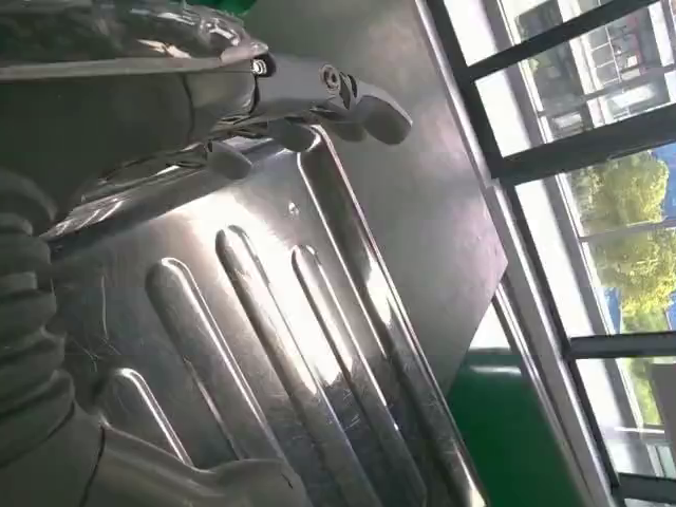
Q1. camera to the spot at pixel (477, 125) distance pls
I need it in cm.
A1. ~178.2 cm

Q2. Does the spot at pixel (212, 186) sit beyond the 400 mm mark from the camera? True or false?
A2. False

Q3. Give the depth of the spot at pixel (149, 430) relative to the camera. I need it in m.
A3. ~0.164 m

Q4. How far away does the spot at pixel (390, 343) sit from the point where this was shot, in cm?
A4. ~28.1 cm

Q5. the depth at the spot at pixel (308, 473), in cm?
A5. ~21.7 cm

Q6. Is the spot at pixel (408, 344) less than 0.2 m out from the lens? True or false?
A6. False

